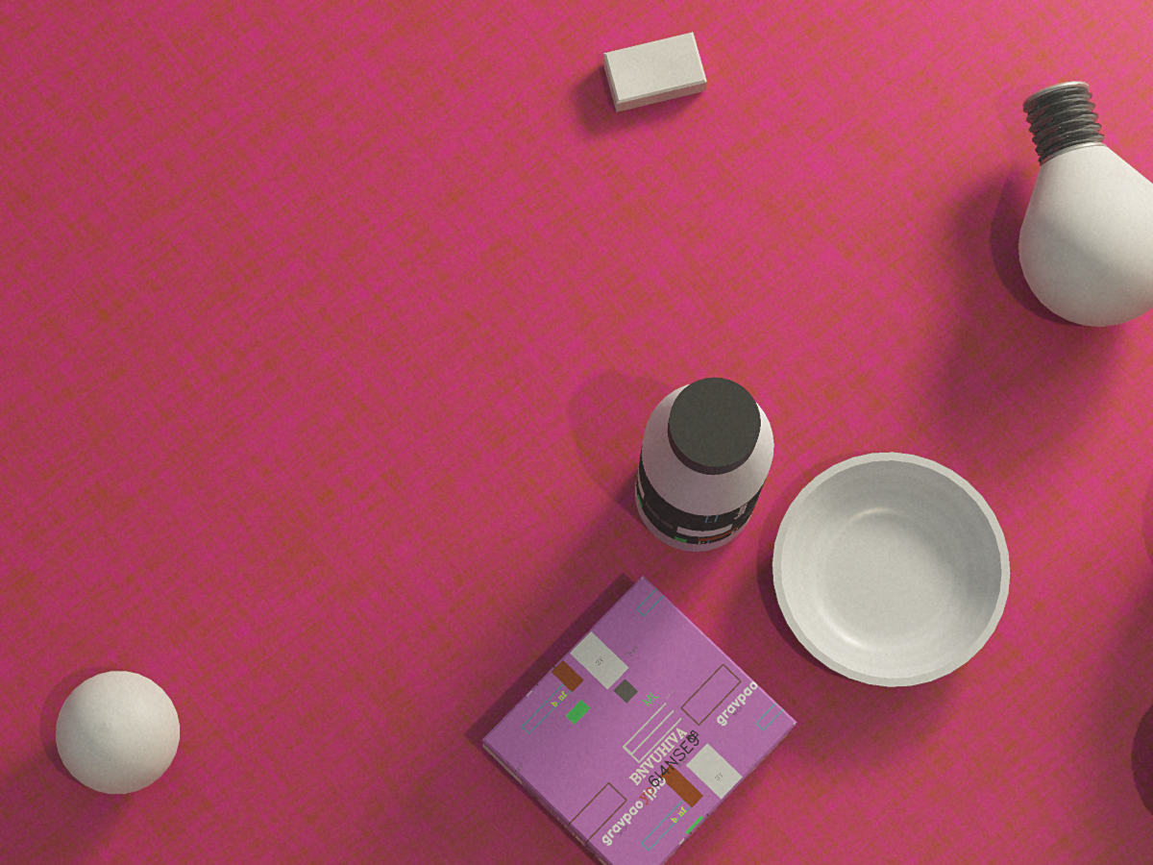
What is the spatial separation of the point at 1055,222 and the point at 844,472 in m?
0.116

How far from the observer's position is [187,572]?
3.380ft

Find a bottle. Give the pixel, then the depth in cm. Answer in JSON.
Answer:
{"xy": [702, 464], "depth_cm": 92.5}

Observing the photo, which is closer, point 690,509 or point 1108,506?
point 690,509

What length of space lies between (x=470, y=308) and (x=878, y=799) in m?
0.233

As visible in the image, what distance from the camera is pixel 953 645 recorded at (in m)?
1.017

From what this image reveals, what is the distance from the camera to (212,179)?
1063 millimetres

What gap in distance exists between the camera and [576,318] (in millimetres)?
1054

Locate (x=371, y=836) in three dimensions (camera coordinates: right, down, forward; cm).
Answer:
(-7.3, 14.3, 101.0)

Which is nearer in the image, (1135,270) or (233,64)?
(1135,270)

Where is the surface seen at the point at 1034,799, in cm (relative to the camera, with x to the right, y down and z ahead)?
(16.4, 13.1, 101.7)

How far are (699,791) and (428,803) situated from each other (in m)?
0.098

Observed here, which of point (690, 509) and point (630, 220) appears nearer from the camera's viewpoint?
point (690, 509)

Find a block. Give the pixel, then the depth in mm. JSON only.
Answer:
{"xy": [654, 72], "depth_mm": 1063}

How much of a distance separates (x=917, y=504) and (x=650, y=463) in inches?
4.94

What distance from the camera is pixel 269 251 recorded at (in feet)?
3.469

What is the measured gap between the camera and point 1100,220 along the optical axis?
3.296 ft

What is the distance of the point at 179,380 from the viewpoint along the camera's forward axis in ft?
3.432

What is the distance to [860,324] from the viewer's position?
1.055m
